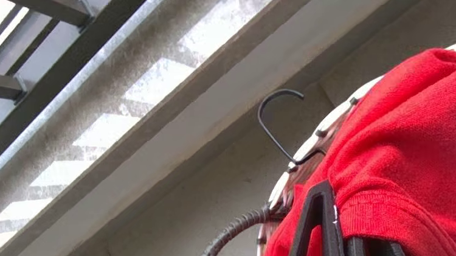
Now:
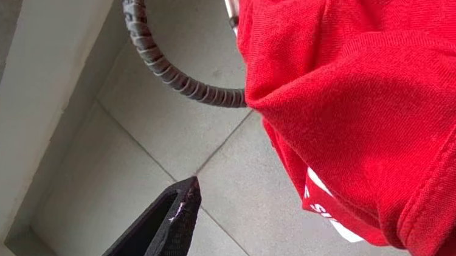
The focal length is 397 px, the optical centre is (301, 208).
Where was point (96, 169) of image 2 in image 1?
out of view
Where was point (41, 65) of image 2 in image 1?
[80, 224]
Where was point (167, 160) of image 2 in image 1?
out of view
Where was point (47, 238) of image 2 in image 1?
out of view
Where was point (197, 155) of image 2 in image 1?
out of view
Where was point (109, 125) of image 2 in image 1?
out of view
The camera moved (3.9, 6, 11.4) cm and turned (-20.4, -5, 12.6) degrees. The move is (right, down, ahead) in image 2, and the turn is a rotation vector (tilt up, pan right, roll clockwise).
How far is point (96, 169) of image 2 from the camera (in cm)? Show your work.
Match in image 1: out of view, so can't triangulate
Estimated depth: about 85.6 cm
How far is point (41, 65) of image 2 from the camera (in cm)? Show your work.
Match in image 1: (80, 224)
Lens distortion: small
Corrected for the turn = (80, 224) rotated by (20.4, 5, -12.6) degrees = (111, 127)
Disparity in x = 111 - 41 = 70 px
Pixels from centre = 111 - 301 = -190 px
Depth = (focal length * move right - pixels from centre * move ahead) / disparity = (397 * 3.9 - (-190) * 11.4) / 70 = (1548.3 - (-2166)) / 70 = 3714.3 / 70 = 53.1 cm
